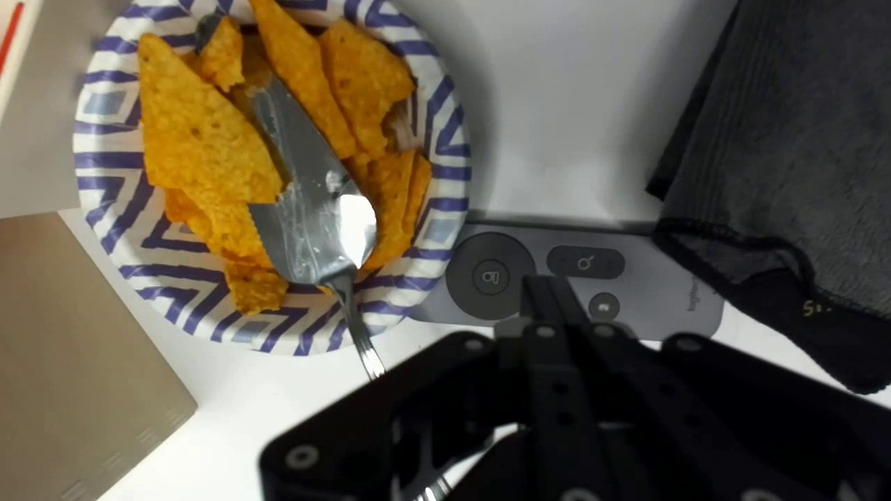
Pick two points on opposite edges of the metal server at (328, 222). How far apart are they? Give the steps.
Actual size ≈ 4.7 cm
Opposite edges: (272, 263), (365, 197)
Size in pixels = sqrt((365 - 272)^2 + (263 - 197)^2) = 114 px
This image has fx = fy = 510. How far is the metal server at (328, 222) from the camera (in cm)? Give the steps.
Distance from the camera = focal length * actual size / size in pixels = 510 * 4.7 / 114 = 21.0 cm
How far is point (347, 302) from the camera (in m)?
0.20
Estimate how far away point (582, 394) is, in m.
0.10
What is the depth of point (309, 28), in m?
0.19
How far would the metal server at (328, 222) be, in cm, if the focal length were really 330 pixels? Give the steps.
Distance from the camera = focal length * actual size / size in pixels = 330 * 4.7 / 114 = 13.6 cm
